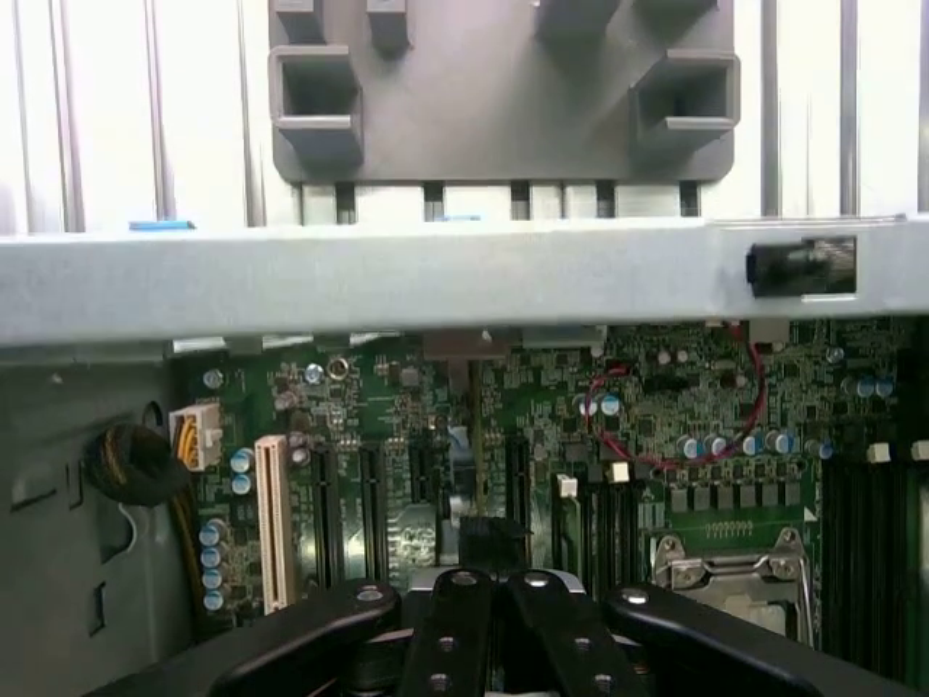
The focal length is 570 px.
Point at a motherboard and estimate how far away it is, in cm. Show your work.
Location: (659, 453)
Edge pixels: (198, 498), (820, 483)
Size in the image = √((820 - 198)² + (498 - 483)²) = 622 px
Physical size ≈ 27.5 cm
Depth = focal length × physical size / size in the image = 570 × 27.5 / 622 = 25.2 cm
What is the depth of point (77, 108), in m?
0.247
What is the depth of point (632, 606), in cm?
9.8
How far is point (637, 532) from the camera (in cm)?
25.2
